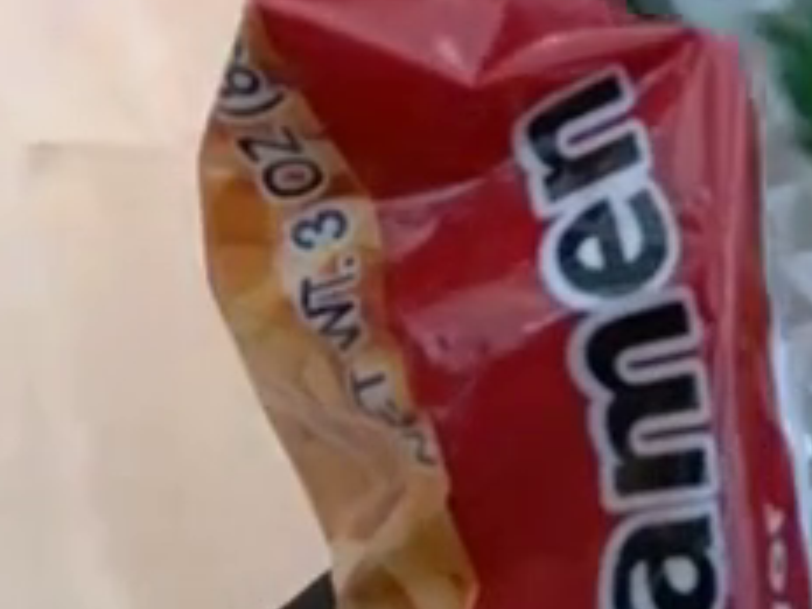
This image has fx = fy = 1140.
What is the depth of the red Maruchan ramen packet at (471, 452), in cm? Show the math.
Real span: about 3.2 cm
Endpoints: (302, 476), (777, 409)
Span in pixels = sqrt((777 - 302)^2 + (476 - 409)^2) = 480 px
Depth = focal length * real span / span in pixels = 1140 * 3.2 / 480 = 7.6 cm
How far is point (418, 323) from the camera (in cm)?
7.3
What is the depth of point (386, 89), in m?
0.077
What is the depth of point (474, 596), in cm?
6.8
